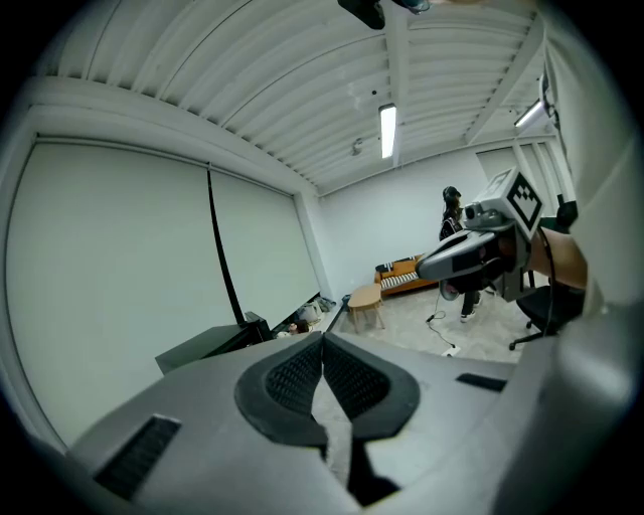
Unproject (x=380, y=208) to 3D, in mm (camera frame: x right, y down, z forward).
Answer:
(1366, -1131, 3375)

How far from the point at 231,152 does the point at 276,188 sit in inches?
43.47

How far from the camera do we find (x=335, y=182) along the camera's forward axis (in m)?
3.588

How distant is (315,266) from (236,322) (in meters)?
1.879

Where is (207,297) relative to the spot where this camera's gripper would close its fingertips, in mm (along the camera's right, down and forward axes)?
(-1018, 305, 1020)

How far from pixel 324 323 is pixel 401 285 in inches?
66.33

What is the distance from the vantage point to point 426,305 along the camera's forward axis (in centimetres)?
220.8

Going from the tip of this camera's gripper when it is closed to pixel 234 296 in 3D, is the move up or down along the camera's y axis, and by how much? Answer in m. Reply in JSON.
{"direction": "down", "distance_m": 0.341}

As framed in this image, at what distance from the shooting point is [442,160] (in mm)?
2709

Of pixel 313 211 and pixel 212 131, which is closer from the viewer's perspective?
pixel 212 131

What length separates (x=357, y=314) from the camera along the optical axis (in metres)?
2.763

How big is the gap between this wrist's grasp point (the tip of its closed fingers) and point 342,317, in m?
3.084

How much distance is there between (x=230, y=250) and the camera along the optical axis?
146.3cm

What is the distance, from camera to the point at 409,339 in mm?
1603

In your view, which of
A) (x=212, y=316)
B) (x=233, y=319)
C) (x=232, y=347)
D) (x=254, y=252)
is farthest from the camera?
(x=254, y=252)

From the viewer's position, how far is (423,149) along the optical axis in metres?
2.733

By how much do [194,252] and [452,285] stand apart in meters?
1.623

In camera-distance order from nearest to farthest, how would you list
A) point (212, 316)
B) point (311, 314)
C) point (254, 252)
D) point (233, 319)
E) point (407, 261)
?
point (212, 316) < point (233, 319) < point (254, 252) < point (311, 314) < point (407, 261)

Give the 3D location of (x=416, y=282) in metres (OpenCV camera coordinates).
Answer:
(1.834, 0.505, 2.707)

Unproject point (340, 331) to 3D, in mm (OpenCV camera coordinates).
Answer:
(299, 1264, 2404)

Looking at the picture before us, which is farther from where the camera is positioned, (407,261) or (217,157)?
(407,261)

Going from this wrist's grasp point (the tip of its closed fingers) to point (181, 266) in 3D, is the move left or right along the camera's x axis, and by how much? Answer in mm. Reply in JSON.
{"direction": "left", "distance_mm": 1161}

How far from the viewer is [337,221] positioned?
3.757 m

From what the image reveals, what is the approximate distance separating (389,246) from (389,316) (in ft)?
5.574

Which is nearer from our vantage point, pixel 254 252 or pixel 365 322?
pixel 254 252

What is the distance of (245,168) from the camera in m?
1.735

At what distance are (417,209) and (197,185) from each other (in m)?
3.938
